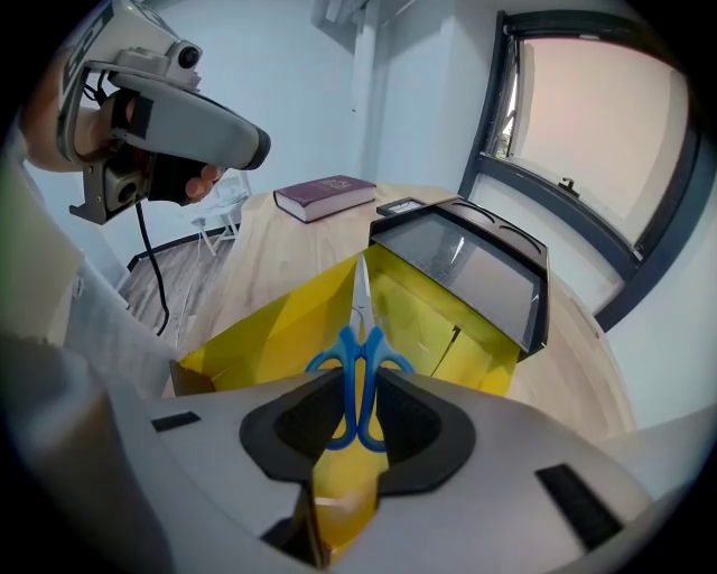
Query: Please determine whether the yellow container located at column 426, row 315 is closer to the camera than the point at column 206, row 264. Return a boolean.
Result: true
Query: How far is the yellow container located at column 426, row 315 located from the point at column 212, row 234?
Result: 2219 mm
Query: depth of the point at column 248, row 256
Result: 259 mm
